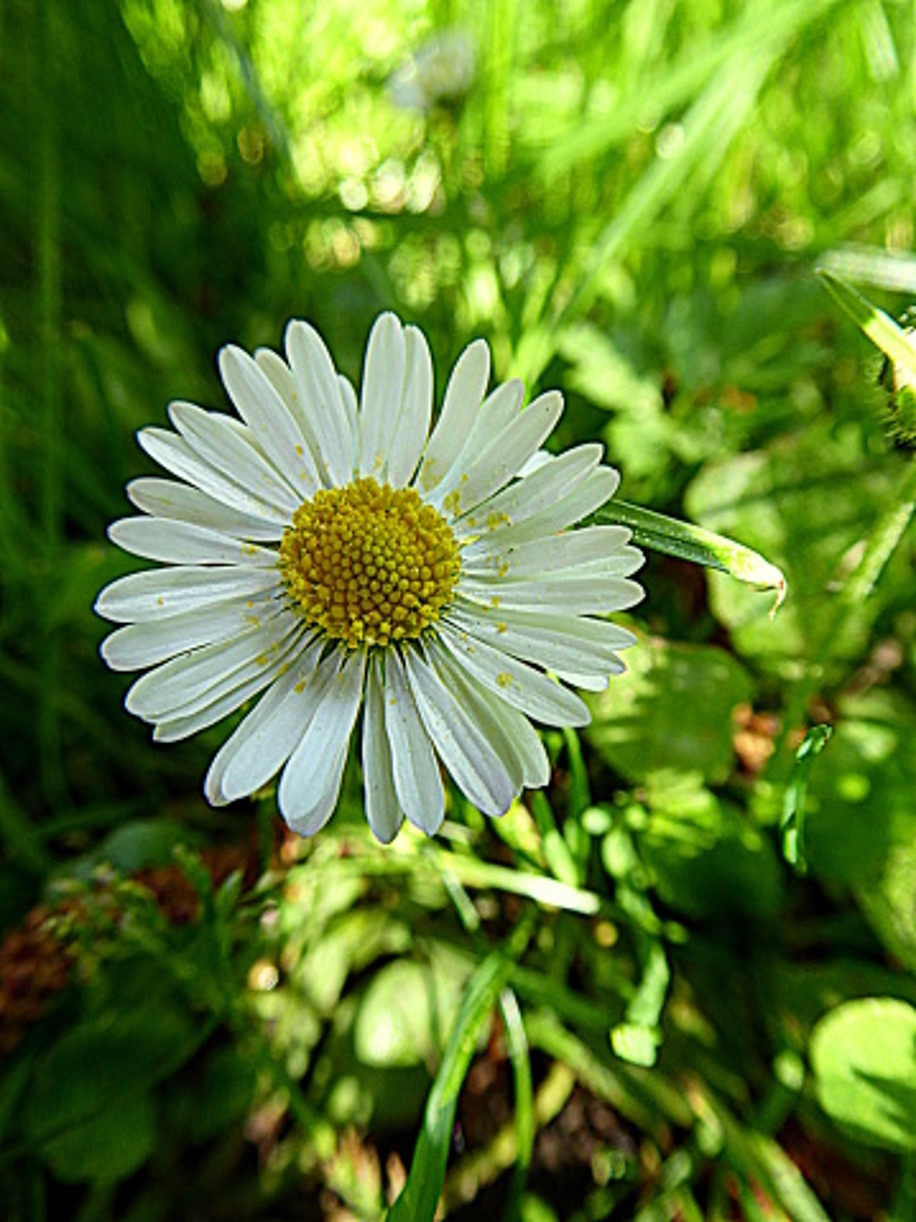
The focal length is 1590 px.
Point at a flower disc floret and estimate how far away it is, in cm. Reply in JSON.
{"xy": [371, 562], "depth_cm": 7.4}
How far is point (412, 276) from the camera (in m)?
0.107
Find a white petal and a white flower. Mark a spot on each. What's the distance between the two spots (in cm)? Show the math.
White petal: pixel (378, 764), depth ≈ 7.1 cm
White flower: pixel (368, 580), depth ≈ 7.4 cm
Gap across the image ≈ 0.8 cm
Depth gap = 7.4 − 7.1 = 0.3 cm
Distance = √(gap across the image² + depth gap²) = √(0.8² + 0.3²) = 0.9 cm
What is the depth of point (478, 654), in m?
0.073
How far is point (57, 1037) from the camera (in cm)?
8.6
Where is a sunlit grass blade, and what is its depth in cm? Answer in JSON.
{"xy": [695, 547], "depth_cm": 6.9}
